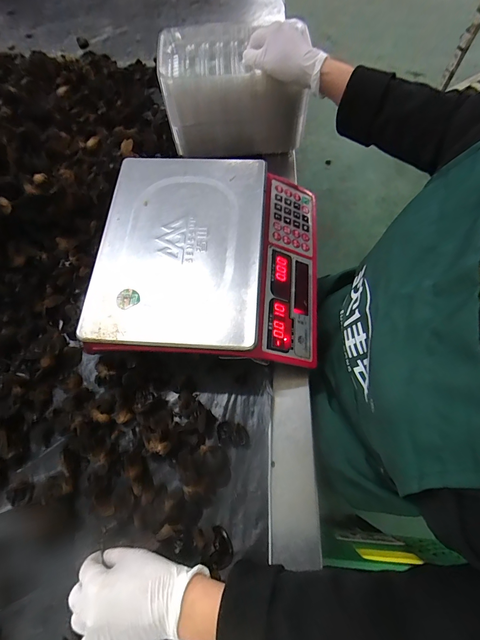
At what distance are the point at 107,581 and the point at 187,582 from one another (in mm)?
74

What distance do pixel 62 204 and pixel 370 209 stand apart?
1449mm

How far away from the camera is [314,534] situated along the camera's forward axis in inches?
14.97

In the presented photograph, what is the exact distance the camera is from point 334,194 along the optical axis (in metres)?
1.625

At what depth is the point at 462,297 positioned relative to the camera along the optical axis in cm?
20.4

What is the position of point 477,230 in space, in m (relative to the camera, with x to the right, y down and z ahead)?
(0.159, -0.060, 0.209)

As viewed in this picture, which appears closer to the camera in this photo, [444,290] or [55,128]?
[444,290]

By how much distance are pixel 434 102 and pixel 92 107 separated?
621 millimetres

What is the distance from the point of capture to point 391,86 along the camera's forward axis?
1.324ft

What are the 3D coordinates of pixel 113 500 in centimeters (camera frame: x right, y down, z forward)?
(-16.2, 23.1, 40.1)

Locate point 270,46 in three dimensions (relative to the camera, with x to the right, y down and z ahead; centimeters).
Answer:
(4.3, -38.4, 43.9)

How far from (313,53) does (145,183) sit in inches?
11.52

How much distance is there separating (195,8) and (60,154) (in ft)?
2.197

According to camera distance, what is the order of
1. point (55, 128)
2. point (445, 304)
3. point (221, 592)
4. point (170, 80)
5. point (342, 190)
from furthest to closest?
point (342, 190) → point (55, 128) → point (170, 80) → point (221, 592) → point (445, 304)

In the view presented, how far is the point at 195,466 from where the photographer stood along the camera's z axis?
0.395 meters

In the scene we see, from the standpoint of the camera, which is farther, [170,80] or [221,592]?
[170,80]

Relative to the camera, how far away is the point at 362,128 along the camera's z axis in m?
0.427

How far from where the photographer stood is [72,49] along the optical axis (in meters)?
0.859

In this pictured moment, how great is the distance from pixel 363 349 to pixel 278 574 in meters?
0.239

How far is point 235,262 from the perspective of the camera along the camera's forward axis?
16.00 inches

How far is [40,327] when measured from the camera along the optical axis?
49.8 cm

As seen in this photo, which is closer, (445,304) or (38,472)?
(445,304)

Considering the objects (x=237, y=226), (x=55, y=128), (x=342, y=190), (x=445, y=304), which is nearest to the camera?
(x=445, y=304)
